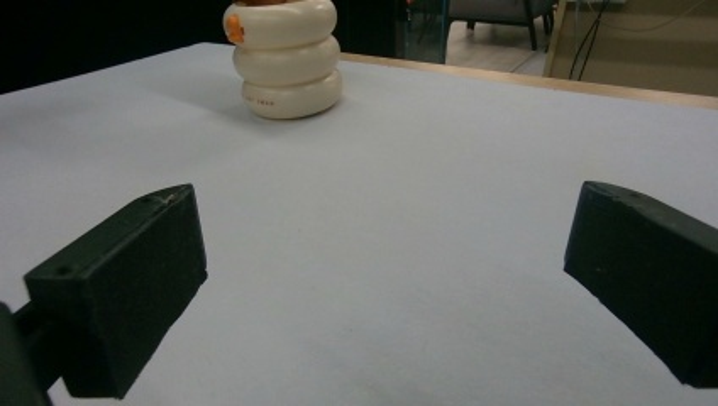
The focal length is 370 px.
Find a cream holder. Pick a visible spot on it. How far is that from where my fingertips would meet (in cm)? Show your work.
Where the fingertips would meet: at (387, 224), depth ~ 11.2 cm
Cream holder: at (285, 58), depth ~ 32.2 cm
Ahead = object depth - fingertip depth = 32.2 - 11.2 = 21.0 cm
Right of the fingertips ~ -7.3 cm
Down from the fingertips ~ -13.3 cm
Distance = sqrt(ahead**2 + right**2 + down**2) = sqrt(21.0**2 + (-7.3)**2 + (-13.3)**2) = 25.9 cm
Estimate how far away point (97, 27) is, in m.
0.755
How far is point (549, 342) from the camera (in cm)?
15.2
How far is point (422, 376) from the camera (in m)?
0.145
